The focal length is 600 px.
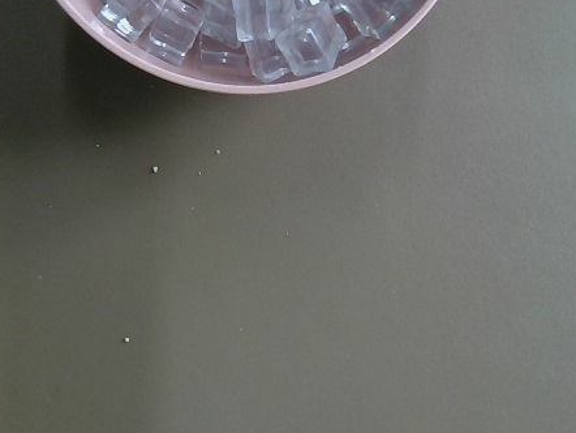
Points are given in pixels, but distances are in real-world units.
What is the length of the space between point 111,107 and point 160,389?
0.165m

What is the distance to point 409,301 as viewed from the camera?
35.6 centimetres

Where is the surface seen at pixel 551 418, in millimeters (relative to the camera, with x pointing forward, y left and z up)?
(364, -157, -120)

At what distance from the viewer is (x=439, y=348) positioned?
35.8 cm

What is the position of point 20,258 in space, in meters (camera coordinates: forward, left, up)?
(0.345, 0.154, -0.024)

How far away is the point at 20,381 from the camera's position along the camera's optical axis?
13.79 inches

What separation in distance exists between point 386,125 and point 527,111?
0.083 m

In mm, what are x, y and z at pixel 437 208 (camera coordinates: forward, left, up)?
(353, -87, 5)

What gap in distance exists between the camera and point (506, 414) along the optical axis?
363 mm

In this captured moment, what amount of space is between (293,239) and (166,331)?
9.1 cm

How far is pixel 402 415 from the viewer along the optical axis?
360mm

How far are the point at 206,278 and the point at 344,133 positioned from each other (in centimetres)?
11.6

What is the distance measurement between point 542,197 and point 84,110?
27.1cm

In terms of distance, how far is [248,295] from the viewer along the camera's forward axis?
352 mm

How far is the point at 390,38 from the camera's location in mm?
251

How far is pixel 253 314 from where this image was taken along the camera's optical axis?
353 mm

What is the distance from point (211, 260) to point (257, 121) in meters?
0.084

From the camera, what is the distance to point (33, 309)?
348mm
